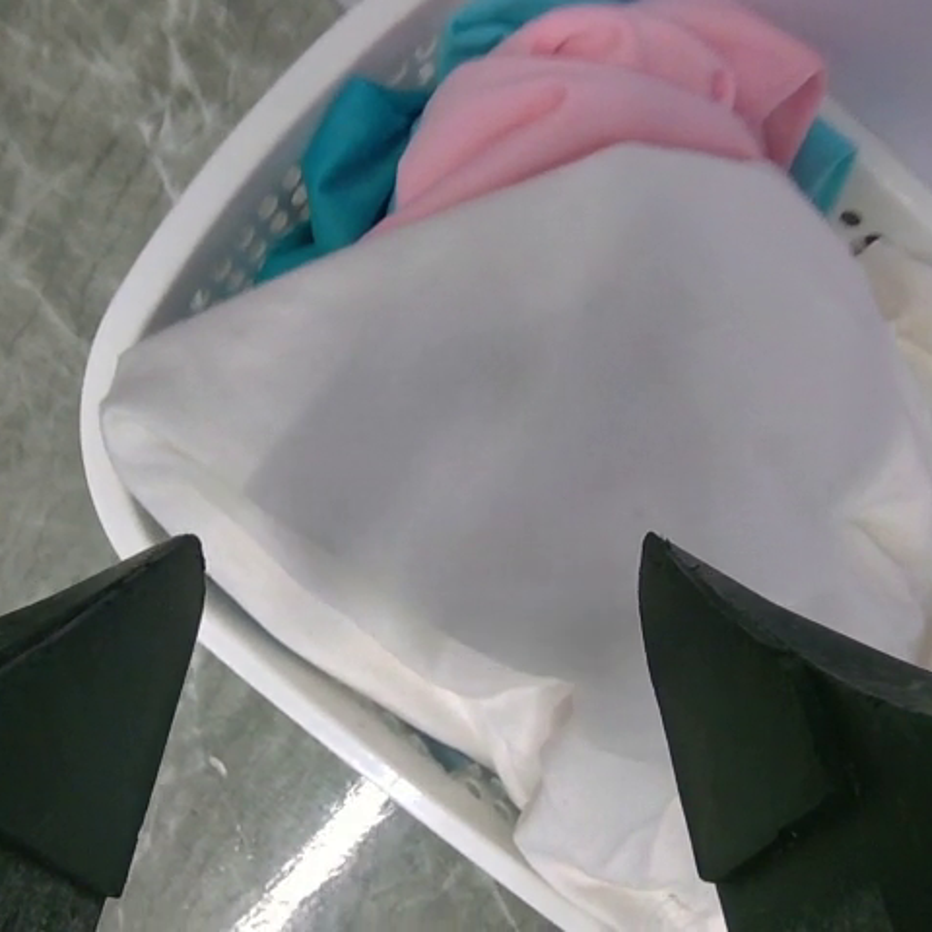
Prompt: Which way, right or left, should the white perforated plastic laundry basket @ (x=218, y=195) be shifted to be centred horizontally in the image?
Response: Right

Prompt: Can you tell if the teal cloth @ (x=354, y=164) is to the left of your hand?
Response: Yes

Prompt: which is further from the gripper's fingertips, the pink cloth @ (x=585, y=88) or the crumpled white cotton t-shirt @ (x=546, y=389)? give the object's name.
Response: The pink cloth

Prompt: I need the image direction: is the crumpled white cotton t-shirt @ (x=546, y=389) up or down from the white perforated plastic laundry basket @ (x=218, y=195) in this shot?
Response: Down

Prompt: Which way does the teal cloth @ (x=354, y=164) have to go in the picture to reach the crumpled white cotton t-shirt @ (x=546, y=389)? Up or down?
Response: Down

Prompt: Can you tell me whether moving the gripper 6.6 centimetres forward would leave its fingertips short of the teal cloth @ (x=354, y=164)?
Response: Yes

